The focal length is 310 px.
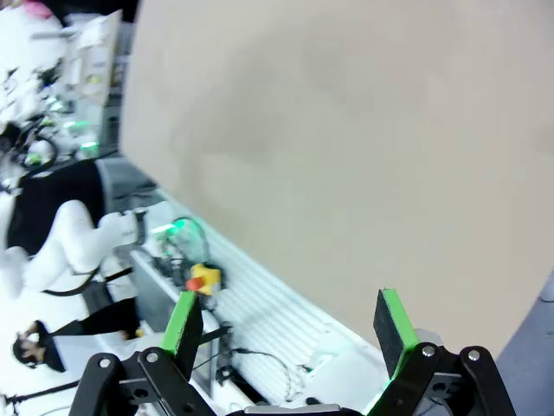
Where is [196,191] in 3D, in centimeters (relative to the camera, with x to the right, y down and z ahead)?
(-18.7, -4.9, 70.0)

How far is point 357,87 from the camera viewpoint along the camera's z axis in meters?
0.399

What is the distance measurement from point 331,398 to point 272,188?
39.6 cm

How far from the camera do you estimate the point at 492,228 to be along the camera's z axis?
30.4 cm

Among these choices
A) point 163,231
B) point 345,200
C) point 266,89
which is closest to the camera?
point 345,200

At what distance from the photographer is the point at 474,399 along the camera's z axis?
69 millimetres

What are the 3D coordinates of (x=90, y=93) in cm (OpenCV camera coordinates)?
(-118.9, -76.2, 164.0)

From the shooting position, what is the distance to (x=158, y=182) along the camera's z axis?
827 mm

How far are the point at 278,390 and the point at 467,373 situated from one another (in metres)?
0.875

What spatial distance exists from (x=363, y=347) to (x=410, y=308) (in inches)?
10.11

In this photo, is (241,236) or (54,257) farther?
(54,257)

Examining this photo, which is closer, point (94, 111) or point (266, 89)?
point (266, 89)

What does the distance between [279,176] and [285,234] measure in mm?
98

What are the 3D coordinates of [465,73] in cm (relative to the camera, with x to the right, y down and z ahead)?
(22.1, -16.5, 29.7)

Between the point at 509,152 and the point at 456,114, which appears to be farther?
the point at 456,114

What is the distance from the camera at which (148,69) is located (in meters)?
0.815

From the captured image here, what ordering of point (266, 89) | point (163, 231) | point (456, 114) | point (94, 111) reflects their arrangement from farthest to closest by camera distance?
1. point (94, 111)
2. point (163, 231)
3. point (266, 89)
4. point (456, 114)

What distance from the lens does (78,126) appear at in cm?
211.4

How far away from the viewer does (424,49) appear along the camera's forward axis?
1.065 ft

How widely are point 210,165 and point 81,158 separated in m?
1.592

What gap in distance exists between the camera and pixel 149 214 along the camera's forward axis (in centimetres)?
100.0

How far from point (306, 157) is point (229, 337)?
2.269 ft

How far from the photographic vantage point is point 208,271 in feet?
2.900
